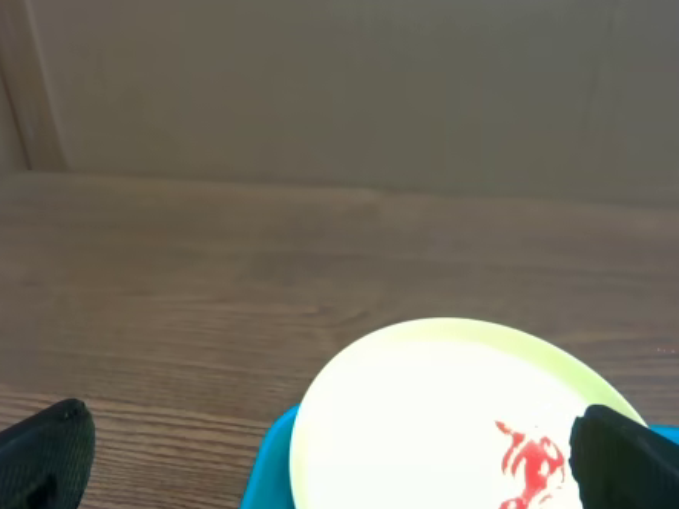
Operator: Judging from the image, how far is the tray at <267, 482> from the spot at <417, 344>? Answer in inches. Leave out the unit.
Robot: 4.8
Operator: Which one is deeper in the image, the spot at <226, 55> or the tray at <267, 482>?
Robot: spot at <226, 55>
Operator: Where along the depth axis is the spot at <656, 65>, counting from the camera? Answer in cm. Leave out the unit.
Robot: 52.0
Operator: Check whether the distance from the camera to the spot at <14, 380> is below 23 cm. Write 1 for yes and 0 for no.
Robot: 0
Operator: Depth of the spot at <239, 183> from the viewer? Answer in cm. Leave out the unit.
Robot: 65.0
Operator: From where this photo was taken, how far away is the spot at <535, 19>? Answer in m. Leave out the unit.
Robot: 0.517
